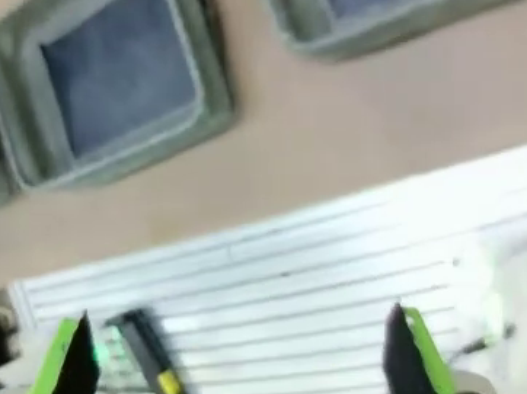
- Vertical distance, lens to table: 19.9in
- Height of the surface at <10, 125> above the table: 2.7in
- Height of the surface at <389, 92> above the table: 0.0in
